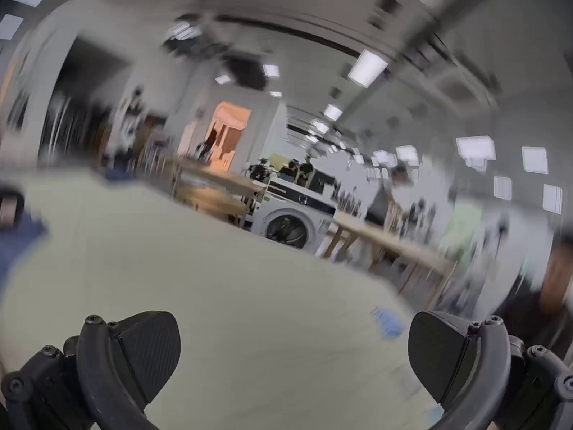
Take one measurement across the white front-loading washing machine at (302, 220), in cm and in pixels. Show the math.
True size ≈ 58.0 cm
Edge pixels: (260, 203), (327, 230)
Size in the image = √((327 − 260)² + (230 − 203)²) = 72 px
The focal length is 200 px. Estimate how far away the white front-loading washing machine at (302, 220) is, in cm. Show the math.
Distance = focal length × true size / size in the image = 200 × 58.0 / 72 = 161.1 cm
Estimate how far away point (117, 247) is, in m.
0.454
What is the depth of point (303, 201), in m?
1.589
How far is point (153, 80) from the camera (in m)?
3.726
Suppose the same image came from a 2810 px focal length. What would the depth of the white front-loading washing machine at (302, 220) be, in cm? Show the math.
Distance = focal length × true size / size in the image = 2810 × 58.0 / 72 = 2263.6 cm
